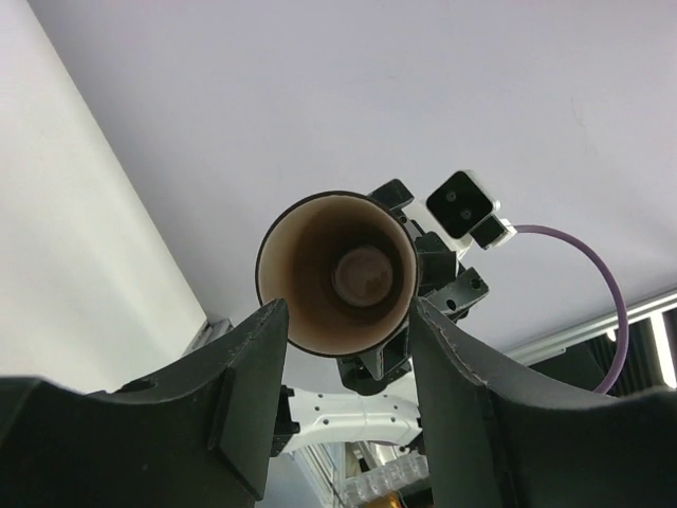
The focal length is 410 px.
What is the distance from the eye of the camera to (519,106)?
69.2 cm

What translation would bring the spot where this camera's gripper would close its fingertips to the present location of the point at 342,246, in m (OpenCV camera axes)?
(-0.002, -0.024, 0.087)

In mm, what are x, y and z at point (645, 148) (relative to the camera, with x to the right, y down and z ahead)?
(527, -185, 713)

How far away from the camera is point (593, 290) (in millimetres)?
799

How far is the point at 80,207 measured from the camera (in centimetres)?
52.5

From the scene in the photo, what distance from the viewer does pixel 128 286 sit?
0.558 meters

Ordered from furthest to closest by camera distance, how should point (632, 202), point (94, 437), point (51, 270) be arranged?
point (632, 202) > point (51, 270) > point (94, 437)

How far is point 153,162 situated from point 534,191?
67.7 centimetres

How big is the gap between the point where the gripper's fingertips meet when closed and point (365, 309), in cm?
8.7

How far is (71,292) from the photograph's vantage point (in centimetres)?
45.6

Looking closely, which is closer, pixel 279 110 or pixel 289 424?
pixel 289 424

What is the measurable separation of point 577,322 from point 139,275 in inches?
31.58

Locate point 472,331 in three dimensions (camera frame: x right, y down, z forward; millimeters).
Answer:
(257, 154, 827)

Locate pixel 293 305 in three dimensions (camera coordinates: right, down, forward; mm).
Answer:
(-23, 23, 191)

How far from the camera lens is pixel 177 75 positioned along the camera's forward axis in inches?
26.67

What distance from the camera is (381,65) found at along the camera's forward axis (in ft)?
2.209

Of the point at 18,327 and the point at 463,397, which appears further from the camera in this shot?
the point at 18,327

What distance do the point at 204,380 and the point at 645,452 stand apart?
0.066m

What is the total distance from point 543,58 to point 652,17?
0.174 m

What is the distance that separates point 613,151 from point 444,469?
0.798 metres

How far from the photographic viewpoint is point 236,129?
705 millimetres

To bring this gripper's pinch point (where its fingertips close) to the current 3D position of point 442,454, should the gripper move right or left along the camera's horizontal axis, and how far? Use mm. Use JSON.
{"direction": "right", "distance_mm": 22}

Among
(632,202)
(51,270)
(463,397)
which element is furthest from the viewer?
(632,202)

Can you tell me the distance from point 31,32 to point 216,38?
24.9cm

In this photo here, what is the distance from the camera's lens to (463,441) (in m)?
0.078

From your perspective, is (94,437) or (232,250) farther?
(232,250)

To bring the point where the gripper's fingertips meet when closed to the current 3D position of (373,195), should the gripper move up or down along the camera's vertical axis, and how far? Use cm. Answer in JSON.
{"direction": "up", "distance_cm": 6.2}
